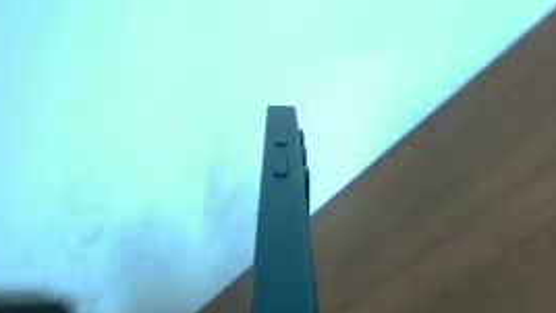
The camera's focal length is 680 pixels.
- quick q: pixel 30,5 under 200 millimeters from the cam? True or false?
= false
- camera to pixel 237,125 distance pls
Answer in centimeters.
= 56.7
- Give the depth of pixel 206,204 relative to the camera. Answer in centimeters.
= 64.4
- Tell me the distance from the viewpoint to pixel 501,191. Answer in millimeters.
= 481
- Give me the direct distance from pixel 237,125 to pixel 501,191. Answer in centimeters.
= 21.8
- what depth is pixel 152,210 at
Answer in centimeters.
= 64.4
